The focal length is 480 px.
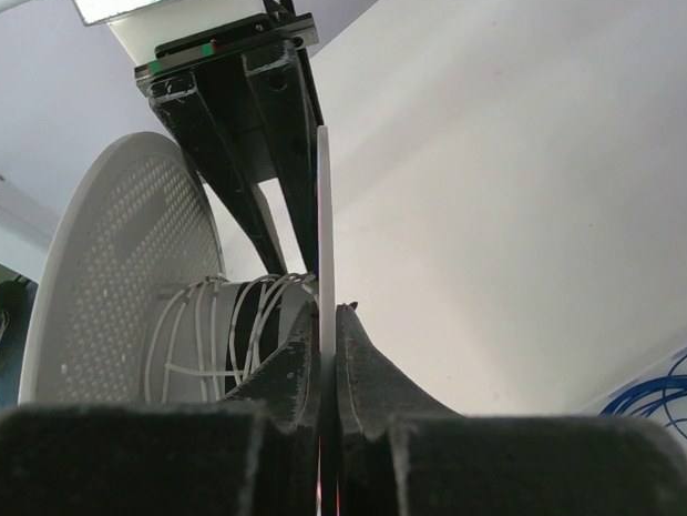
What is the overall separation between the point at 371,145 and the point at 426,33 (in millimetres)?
164

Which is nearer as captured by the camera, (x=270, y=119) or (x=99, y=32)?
(x=270, y=119)

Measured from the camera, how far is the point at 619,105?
0.45 meters

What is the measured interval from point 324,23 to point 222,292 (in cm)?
64.7

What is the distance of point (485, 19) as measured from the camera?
1.843 feet

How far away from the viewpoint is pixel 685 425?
1.118 feet

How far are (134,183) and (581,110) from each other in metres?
0.45

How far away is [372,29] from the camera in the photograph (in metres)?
0.65

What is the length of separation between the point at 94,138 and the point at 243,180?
2.071 ft

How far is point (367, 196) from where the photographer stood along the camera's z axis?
1.827ft

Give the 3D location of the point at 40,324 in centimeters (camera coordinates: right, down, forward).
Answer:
(-6.5, 1.4, 10.1)

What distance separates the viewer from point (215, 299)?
0.17 metres

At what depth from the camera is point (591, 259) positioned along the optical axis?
1.353ft

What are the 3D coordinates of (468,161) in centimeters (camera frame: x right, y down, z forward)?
(13.1, -10.2, 50.7)

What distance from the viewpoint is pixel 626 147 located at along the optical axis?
0.43 metres

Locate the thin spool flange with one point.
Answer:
(325, 236)

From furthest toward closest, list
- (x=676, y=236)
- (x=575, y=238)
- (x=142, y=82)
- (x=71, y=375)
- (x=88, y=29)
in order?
(x=88, y=29) > (x=575, y=238) > (x=676, y=236) > (x=142, y=82) > (x=71, y=375)

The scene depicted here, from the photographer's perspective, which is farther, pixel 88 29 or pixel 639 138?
pixel 88 29
